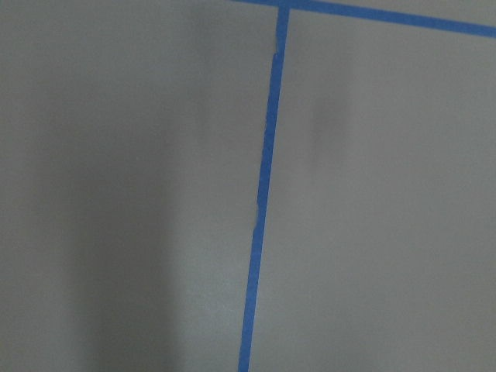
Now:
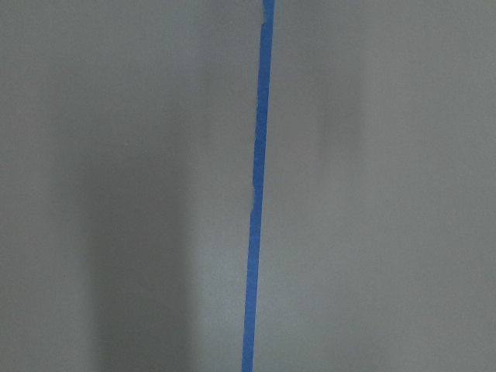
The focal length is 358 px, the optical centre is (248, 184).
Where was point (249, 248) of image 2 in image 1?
[250, 263]
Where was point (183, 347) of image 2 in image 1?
[181, 356]
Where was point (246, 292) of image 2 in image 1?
[244, 305]
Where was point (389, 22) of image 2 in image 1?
[390, 60]
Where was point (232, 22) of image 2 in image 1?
[245, 50]
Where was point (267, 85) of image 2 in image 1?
[276, 110]
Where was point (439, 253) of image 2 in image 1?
[426, 274]
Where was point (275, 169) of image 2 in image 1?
[279, 189]
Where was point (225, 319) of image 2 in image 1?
[224, 330]
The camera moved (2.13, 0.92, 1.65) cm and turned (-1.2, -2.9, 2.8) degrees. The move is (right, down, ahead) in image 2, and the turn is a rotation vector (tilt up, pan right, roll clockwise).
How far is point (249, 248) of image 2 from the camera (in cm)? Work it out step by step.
Match in image 1: (250, 263)
Lens distortion: small
With the camera's turn undone = (250, 263) rotated by (1.2, 2.9, -2.8) degrees = (272, 255)
Shift in x = 272 - 249 = 23 px
Pixels from centre = 272 - 248 = 24 px
Depth = (focal length · move right - pixels from centre · move ahead) / shift = (358 · 2.13 - 24 · 1.65) / 23 = (762.54 - 39.6) / 23 = 722.94 / 23 = 31.4 cm
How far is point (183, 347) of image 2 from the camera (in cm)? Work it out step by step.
Match in image 1: (181, 356)
Lens distortion: small
With the camera's turn undone = (181, 356) rotated by (1.2, 2.9, -2.8) degrees = (208, 348)
Shift in x = 208 - 183 = 25 px
Pixels from centre = 208 - 248 = -40 px
Depth = (focal length · move right - pixels from centre · move ahead) / shift = (358 · 2.13 - (-40) · 1.65) / 25 = (762.54 - (-66)) / 25 = 828.54 / 25 = 33.1 cm
